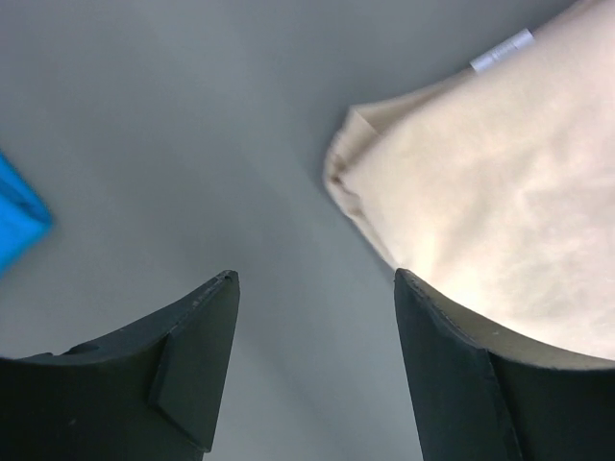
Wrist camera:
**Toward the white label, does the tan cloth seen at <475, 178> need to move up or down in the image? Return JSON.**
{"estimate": "up"}

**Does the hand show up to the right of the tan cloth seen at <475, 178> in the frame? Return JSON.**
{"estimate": false}

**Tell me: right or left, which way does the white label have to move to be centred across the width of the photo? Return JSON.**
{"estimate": "left"}

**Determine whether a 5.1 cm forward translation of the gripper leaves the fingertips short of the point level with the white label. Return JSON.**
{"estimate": true}

